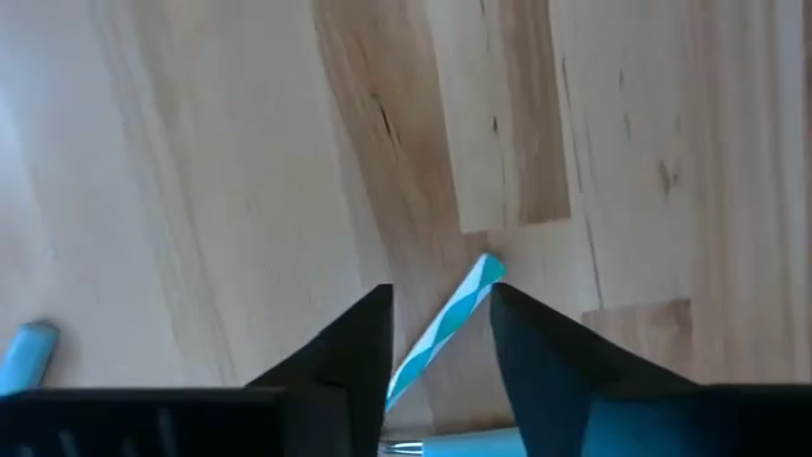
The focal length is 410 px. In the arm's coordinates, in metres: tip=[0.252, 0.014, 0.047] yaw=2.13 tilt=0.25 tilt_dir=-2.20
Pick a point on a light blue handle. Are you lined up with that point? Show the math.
Light blue handle: pixel (23, 367)
Going straight down, the gripper lands at: (448, 264)
Error right in the picture: about -0.188 m
Error up in the picture: about -0.050 m
Picture right, in the arm's axes = (cos(yaw), sin(yaw)) = (cos(2.13), sin(2.13)) = (-0.531, 0.848)
Picture up, in the arm's axes = (-sin(yaw), cos(yaw)) = (-0.848, -0.531)
Move = error right * picture right + error up * picture up = -0.188 * (-0.531, 0.848) + (-0.050) * (-0.848, -0.531) = (0.142, -0.133) m
New position = tip + move = (0.252, 0.014) + (0.142, -0.133) = (0.394, -0.119) m
Distance to move = sqrt(0.142^2 + (-0.133)^2) = 0.195 m
Lined up (within 0.02 m)? 0.195 >= 0.02, so no
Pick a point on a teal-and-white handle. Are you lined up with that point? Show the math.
Teal-and-white handle: pixel (486, 273)
Going straight down, the gripper lands at: (448, 264)
Error right in the picture: about 0.015 m
Error up in the picture: about -0.003 m
Picture right, in the arm's axes = (cos(yaw), sin(yaw)) = (cos(2.13), sin(2.13)) = (-0.531, 0.848)
Picture up, in the arm's axes = (-sin(yaw), cos(yaw)) = (-0.848, -0.531)
Move = error right * picture right + error up * picture up = 0.015 * (-0.531, 0.848) + (-0.003) * (-0.848, -0.531) = (-0.005, 0.014) m
New position = tip + move = (0.252, 0.014) + (-0.005, 0.014) = (0.247, 0.028) m
Distance to move = sqrt((-0.005)^2 + 0.014^2) = 0.015 m
Lined up (within 0.02 m)? 0.015 < 0.02, so yes
